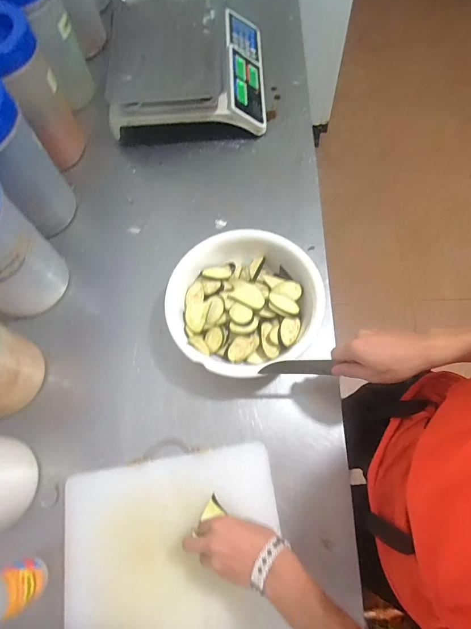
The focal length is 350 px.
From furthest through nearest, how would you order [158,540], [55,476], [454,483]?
[55,476] > [158,540] > [454,483]

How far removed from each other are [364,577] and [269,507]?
253mm

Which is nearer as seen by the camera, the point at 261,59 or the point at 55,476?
the point at 55,476

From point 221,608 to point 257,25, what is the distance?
120.4cm

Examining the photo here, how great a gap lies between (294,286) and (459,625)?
1.502 feet

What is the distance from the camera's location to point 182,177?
0.783 meters

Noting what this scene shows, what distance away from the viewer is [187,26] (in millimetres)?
820

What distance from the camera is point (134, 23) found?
2.684 ft

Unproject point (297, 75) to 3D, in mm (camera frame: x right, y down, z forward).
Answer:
(151, -572, 866)

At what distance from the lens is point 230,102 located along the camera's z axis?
0.753m

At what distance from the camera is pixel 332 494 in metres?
0.532

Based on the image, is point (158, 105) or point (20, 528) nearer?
point (20, 528)

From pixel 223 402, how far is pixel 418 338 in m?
0.315

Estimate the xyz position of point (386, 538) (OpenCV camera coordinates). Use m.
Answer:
(0.179, 0.266, 0.400)

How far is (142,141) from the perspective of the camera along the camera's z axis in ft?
2.642

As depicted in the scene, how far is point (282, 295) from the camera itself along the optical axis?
1.930 feet

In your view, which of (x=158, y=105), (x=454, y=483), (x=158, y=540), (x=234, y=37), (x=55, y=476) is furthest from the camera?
(x=234, y=37)

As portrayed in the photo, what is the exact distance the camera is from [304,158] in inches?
30.69

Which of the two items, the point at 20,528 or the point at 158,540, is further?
the point at 20,528

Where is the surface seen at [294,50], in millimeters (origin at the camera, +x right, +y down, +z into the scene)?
(150, -666, 916)

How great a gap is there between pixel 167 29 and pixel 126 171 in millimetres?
331

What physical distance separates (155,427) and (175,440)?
0.042 meters

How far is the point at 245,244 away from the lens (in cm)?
61.4
